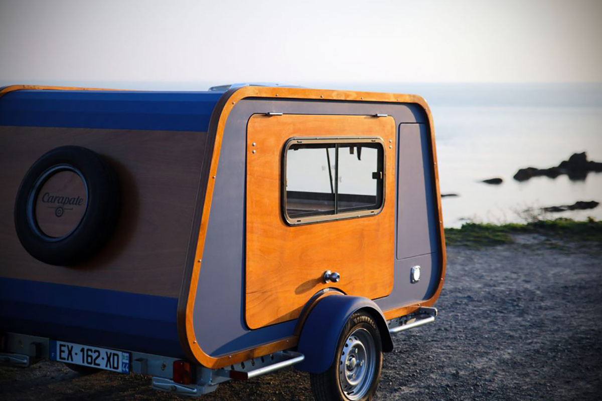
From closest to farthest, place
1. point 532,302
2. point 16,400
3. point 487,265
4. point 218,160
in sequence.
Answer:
point 218,160 < point 16,400 < point 532,302 < point 487,265

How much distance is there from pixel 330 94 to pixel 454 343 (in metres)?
3.36

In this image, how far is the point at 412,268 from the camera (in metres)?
6.99

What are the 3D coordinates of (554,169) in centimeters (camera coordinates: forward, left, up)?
(2047, -674, 82)

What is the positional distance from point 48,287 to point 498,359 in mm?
4306

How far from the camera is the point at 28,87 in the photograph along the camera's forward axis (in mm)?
6031

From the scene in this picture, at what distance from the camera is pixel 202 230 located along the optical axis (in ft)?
15.8

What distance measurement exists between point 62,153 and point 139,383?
227 cm

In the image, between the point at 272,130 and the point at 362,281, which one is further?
the point at 362,281

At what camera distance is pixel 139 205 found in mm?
5074

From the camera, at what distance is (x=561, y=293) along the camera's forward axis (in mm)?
10109

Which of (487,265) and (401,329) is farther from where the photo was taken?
(487,265)

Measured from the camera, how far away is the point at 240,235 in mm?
5141

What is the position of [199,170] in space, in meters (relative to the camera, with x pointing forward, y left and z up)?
(4.89, 0.64, 0.19)

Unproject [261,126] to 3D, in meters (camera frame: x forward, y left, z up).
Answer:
(5.27, 0.27, 0.51)

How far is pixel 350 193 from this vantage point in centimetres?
632

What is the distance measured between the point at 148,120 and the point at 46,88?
4.84 ft

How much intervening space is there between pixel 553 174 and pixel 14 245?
17.2 metres

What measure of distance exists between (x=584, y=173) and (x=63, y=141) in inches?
700

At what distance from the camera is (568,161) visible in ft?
68.4

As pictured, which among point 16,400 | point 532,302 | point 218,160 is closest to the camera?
point 218,160

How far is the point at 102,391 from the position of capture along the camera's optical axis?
6328mm

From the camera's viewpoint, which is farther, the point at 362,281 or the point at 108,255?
the point at 362,281
